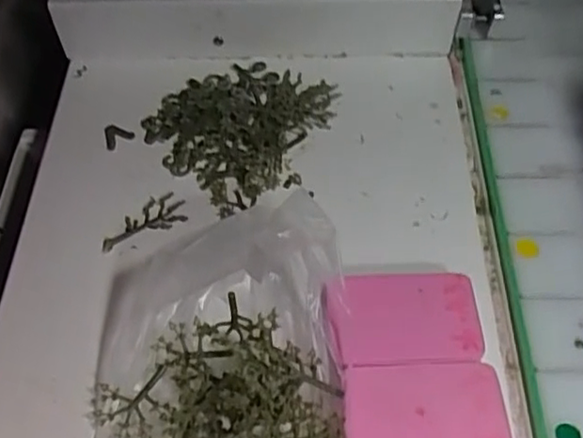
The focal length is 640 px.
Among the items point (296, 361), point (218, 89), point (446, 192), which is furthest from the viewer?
point (218, 89)

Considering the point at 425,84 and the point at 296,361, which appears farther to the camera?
the point at 425,84

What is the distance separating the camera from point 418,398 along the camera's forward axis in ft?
0.92

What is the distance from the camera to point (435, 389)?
285 millimetres

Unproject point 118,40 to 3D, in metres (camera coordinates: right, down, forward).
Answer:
(-0.115, -0.118, 0.426)

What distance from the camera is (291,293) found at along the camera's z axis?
324mm

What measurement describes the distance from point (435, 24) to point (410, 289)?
189mm

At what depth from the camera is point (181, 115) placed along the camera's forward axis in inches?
15.63

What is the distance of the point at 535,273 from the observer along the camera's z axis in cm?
33.0

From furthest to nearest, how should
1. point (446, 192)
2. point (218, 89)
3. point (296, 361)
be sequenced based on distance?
1. point (218, 89)
2. point (446, 192)
3. point (296, 361)

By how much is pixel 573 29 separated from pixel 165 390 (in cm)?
34.7

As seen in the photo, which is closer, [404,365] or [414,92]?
[404,365]

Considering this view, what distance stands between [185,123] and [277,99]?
0.196 feet

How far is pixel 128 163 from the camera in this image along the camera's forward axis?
388 mm

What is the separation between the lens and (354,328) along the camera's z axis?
0.963 feet

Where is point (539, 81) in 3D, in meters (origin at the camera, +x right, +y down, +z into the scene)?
(0.152, -0.084, 0.400)

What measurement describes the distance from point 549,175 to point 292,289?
6.39 inches

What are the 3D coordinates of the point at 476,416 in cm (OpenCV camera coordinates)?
(8.0, 8.6, 27.9)

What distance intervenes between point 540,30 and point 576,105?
0.07 metres

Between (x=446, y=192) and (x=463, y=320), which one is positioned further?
(x=446, y=192)

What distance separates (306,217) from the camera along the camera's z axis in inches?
11.12

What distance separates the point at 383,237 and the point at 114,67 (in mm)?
219

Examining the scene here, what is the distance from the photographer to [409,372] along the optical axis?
0.29 m
